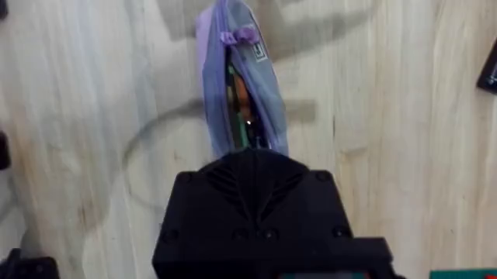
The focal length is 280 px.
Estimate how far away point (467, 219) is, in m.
0.422
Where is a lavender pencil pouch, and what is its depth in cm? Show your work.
Pixel: (244, 105)
Edge pixels: (201, 87), (273, 73)
Span in the image = √((273 - 201)² + (87 - 73)²) = 73 px
Physical span ≈ 8.0 cm
Depth = focal length · physical span / span in the image = 280 · 8.0 / 73 = 30.7 cm
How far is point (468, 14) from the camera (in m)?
0.372
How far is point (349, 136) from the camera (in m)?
0.383
